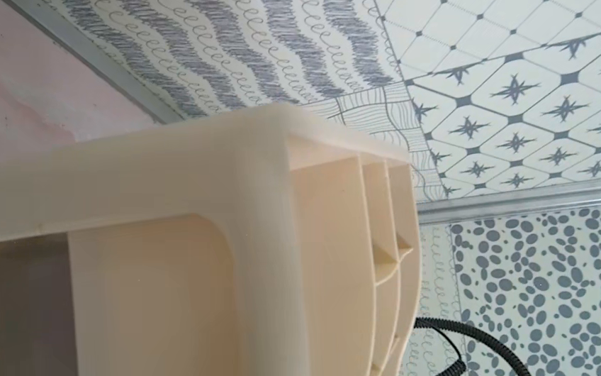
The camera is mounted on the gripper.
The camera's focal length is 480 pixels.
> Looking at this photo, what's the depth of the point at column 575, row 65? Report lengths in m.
The depth is 0.503 metres.
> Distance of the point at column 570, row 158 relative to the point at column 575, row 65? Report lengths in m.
I'd say 0.230 metres.
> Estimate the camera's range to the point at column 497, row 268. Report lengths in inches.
Close to 31.9 inches.
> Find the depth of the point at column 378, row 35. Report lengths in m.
It's 0.458 metres away.
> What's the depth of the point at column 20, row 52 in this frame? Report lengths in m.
The depth is 0.372 metres.
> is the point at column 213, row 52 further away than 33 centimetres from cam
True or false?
true
